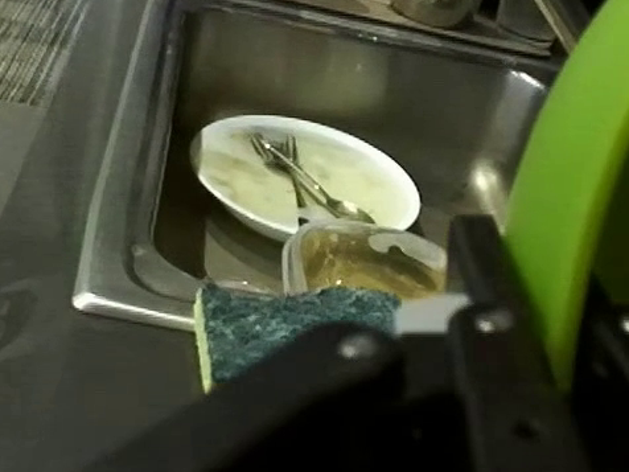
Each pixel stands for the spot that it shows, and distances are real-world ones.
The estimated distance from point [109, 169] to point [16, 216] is 76 mm.
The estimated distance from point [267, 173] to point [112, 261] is 392 mm.
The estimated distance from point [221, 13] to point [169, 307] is 528 mm.
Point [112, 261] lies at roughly 515 mm from the camera.
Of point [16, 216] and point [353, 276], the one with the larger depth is point [353, 276].
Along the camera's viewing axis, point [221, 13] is 955 mm out.
